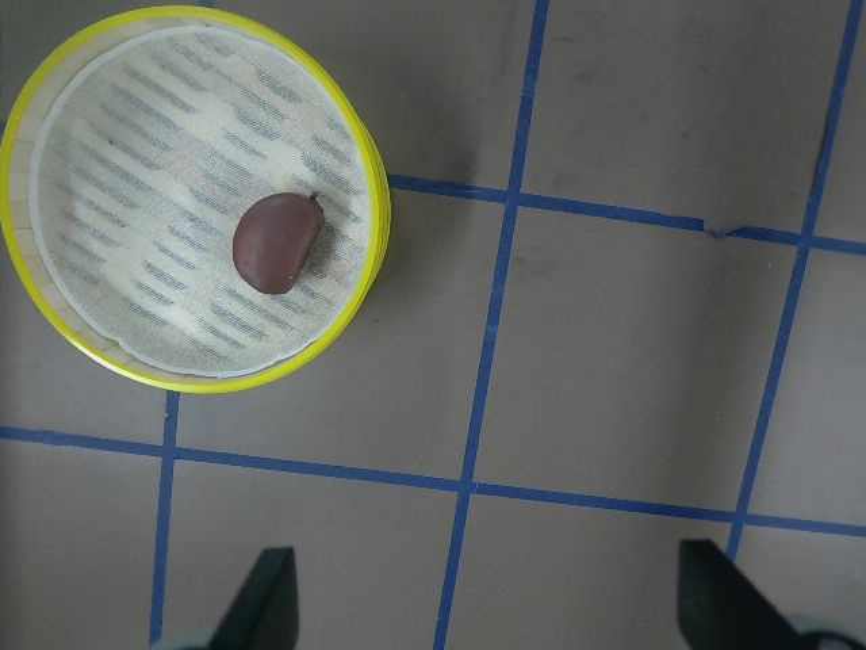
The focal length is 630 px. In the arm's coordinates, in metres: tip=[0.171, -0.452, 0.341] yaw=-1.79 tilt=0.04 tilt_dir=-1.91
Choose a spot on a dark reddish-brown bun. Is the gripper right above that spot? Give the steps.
Dark reddish-brown bun: at (276, 243)
Going straight down, the gripper lands at: (435, 348)
Gap right in the image ≈ -0.098 m
Gap up in the image ≈ 0.084 m
Image right, in the arm's axes = (cos(yaw), sin(yaw)) = (cos(-1.79), sin(-1.79)) = (-0.217, -0.976)
Image up, in the arm's axes = (-sin(yaw), cos(yaw)) = (0.976, -0.217)
Move = gap right * image right + gap up * image up = -0.098 * (-0.217, -0.976) + 0.084 * (0.976, -0.217) = (0.103, 0.077) m
Goal = tip + move = (0.171, -0.452) + (0.103, 0.077) = (0.274, -0.375) m
Length of the move = sqrt(0.103^2 + 0.077^2) = 0.129 m
Lined up (within 0.02 m)? 0.129 >= 0.02, so no
